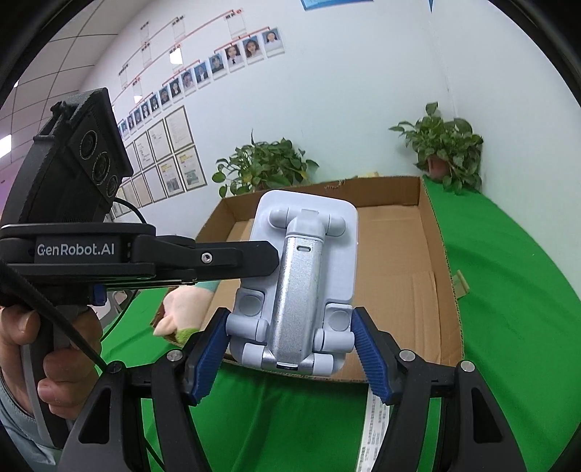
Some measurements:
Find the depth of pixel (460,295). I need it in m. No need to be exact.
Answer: 0.32 m
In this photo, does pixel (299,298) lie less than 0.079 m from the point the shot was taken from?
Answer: No
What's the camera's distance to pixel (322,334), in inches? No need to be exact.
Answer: 4 in
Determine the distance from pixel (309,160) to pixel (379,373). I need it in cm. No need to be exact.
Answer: 130 cm
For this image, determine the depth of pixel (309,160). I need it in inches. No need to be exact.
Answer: 49 in
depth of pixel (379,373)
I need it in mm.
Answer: 73 mm
